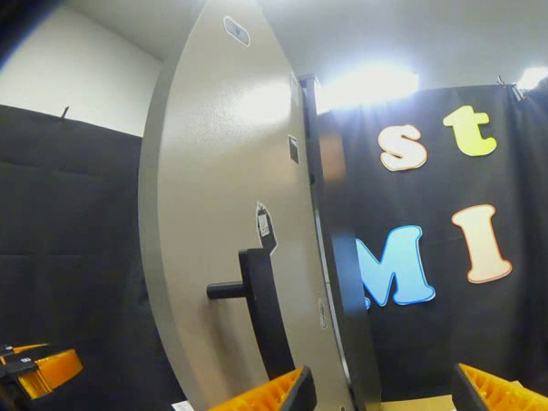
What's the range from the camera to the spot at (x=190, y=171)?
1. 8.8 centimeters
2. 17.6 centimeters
2.

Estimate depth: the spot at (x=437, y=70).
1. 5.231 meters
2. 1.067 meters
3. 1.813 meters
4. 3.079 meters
2.

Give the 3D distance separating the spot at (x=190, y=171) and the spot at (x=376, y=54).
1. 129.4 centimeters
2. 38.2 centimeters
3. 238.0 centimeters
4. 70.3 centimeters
1.

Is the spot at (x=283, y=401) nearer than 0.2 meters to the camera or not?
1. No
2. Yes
2.

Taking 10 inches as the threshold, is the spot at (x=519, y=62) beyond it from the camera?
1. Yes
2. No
1.

